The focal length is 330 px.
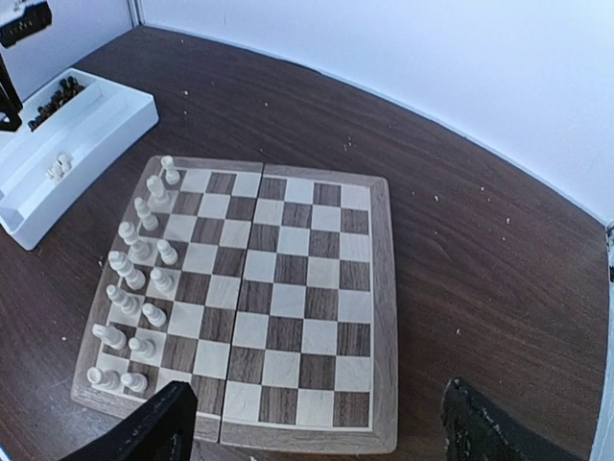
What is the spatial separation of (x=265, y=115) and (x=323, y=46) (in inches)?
7.78

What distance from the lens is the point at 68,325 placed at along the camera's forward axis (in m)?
0.261

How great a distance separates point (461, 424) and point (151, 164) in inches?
15.21

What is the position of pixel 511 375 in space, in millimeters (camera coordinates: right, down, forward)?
(215, 158, 279)

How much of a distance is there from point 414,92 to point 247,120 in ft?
0.928

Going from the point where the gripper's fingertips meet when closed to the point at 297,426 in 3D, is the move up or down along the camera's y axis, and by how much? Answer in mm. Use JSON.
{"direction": "down", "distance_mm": 102}

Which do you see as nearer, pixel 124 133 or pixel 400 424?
pixel 400 424

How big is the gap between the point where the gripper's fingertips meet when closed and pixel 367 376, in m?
0.180

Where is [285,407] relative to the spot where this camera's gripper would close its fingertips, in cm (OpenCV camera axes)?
(-2.3, 8.8, 14.0)

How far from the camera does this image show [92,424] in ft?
0.707

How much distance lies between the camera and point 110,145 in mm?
365

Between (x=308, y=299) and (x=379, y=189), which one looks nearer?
(x=308, y=299)

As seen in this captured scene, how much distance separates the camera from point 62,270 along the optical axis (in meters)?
0.292

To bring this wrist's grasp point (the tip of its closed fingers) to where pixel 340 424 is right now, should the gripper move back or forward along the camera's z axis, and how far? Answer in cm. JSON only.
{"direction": "forward", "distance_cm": 13.6}

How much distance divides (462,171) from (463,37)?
205mm

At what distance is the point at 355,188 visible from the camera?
35.9cm

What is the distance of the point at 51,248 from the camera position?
0.996ft

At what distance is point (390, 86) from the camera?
51.7cm

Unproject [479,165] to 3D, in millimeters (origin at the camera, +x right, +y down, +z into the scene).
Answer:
(255, -94, 444)

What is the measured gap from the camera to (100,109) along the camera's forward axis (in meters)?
0.406

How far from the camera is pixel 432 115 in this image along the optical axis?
20.32 inches

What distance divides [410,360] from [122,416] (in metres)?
0.265

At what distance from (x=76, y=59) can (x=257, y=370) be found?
0.769 metres

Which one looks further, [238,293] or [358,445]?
[238,293]

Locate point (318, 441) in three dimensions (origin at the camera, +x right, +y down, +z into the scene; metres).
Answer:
(0.006, 0.168, 0.219)

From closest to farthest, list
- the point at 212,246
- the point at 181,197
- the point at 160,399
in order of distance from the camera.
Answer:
the point at 160,399, the point at 212,246, the point at 181,197

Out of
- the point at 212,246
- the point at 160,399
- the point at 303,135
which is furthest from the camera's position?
the point at 303,135
